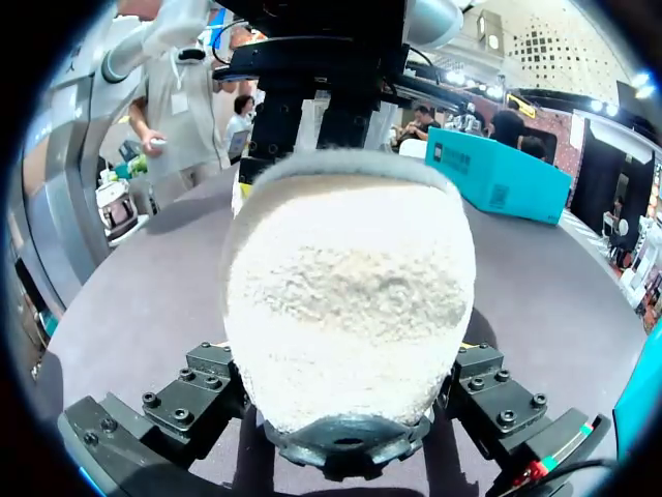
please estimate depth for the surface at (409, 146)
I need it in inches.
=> I'd estimate 56.3 inches.
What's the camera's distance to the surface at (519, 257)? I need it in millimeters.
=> Maybe 235 millimeters.
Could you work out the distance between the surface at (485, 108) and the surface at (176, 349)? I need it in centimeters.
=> Just about 649.3 centimeters.
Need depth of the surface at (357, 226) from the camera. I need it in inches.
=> Approximately 2.0 inches.
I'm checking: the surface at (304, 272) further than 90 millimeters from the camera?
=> No
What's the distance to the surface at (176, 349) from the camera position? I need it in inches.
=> Its depth is about 4.5 inches.
